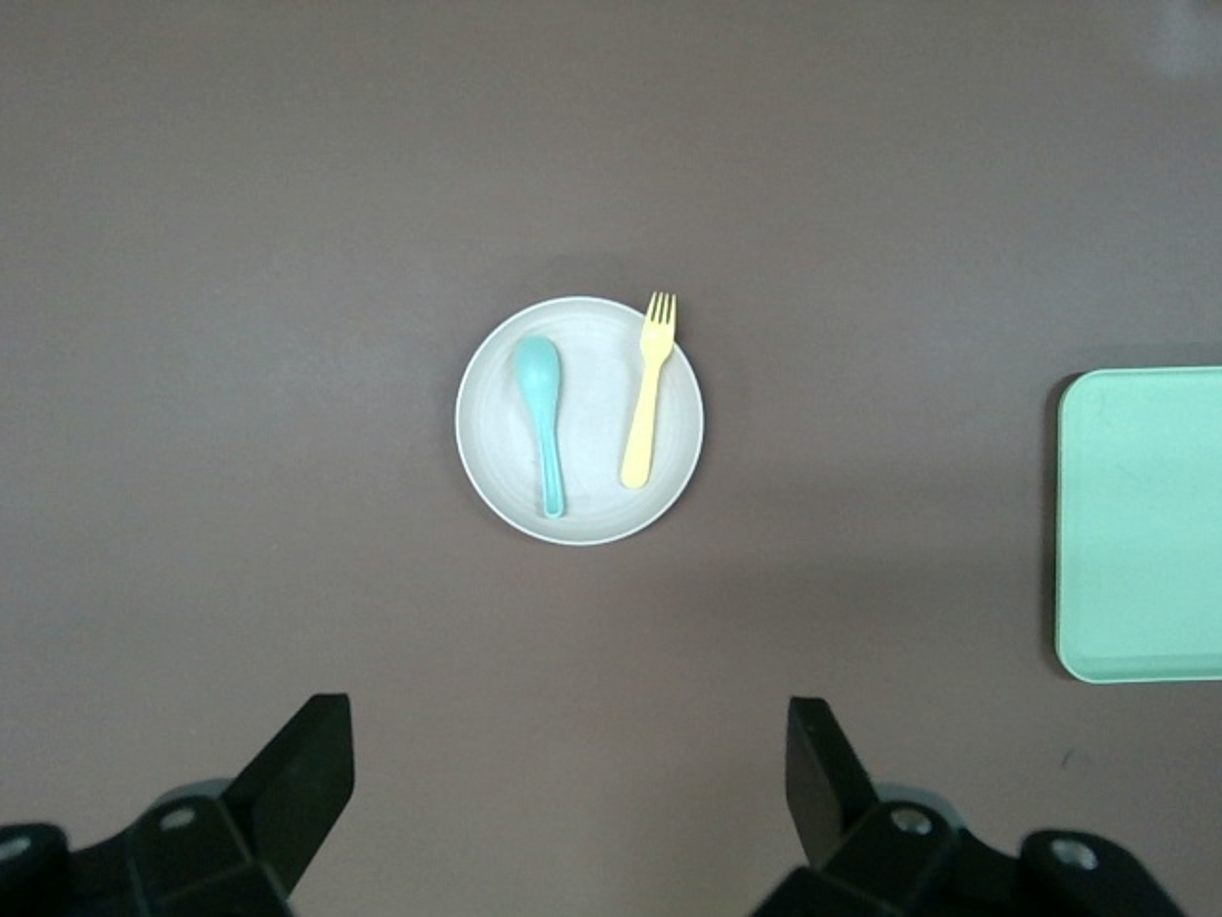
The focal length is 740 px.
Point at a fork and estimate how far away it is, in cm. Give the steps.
Pixel: (659, 319)
Edges: (635, 488), (663, 295)
Size in pixels = √((663 − 635)² + (488 − 295)²) = 195 px
Actual size ≈ 15.7 cm
Distance = focal length × actual size ÷ size in pixels = 740 × 15.7 ÷ 195 = 59.6 cm
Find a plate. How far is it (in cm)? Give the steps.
Pixel: (596, 333)
Edges: (485, 343), (673, 502)
Size in pixels = √((673 − 485)² + (502 − 343)²) = 246 px
Actual size ≈ 20.0 cm
Distance = focal length × actual size ÷ size in pixels = 740 × 20.0 ÷ 246 = 60.2 cm
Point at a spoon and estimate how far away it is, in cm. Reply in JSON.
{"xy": [537, 362], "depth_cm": 59.0}
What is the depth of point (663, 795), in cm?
63.7
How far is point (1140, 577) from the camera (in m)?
0.609
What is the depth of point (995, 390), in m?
0.612
